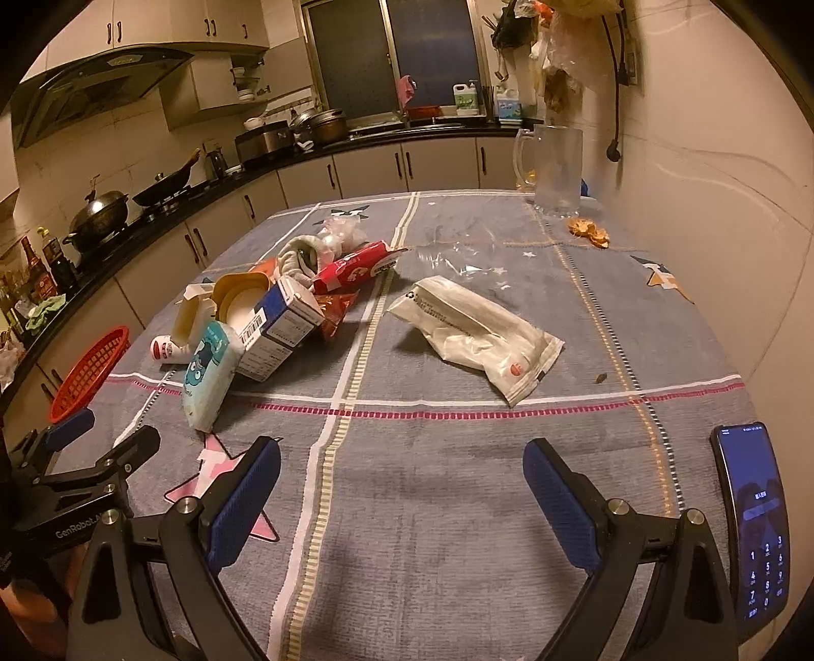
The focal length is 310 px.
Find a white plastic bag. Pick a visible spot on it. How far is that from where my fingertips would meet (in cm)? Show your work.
Where the fingertips would meet: at (403, 436), depth ≈ 12.9 cm
White plastic bag: at (470, 331), depth ≈ 22.2 cm
Forward = object depth − fingertip depth = 22.2 − 12.9 = 9.3 cm
Right of the fingertips ≈ 4.9 cm
Down from the fingertips ≈ -5.0 cm
Total distance = √(forward² + right² + down²) = √(9.3² + 4.9² + (-5.0)²) = 11.6 cm
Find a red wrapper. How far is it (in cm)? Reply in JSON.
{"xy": [362, 265], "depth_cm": 28.6}
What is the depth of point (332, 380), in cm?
22.8
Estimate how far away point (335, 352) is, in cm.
25.0
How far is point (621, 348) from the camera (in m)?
0.208
